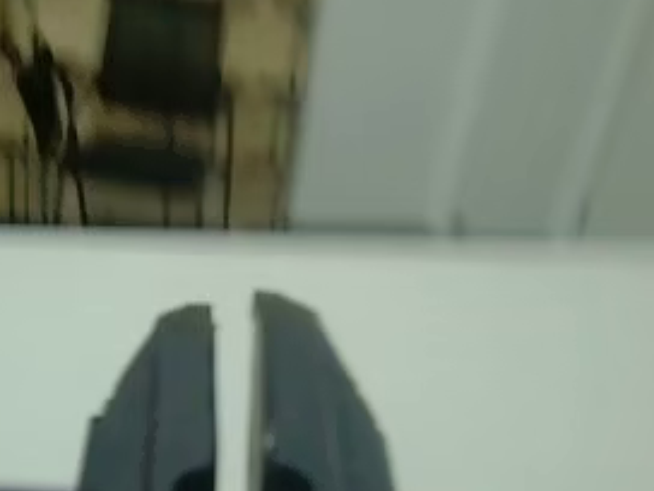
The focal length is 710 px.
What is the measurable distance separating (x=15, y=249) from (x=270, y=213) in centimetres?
253.3

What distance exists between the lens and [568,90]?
317.6 cm

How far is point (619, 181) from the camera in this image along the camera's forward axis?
10.342ft

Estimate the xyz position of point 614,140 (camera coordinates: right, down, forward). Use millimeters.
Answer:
(1145, -400, 3183)

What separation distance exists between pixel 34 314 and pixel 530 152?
2.930 metres

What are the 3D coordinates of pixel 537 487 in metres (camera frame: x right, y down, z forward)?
(0.122, 0.140, 0.415)

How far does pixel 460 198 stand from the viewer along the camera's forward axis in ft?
10.505

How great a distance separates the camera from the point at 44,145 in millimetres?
2383

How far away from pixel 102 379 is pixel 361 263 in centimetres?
36.0

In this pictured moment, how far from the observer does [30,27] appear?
9.039 feet

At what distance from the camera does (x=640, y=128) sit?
307.1 cm

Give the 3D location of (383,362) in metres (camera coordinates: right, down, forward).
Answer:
(0.043, 0.088, 0.540)

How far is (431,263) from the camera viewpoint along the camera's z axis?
790mm

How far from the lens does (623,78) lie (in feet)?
10.402

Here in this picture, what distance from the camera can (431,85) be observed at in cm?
301.4

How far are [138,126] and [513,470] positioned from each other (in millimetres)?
2416
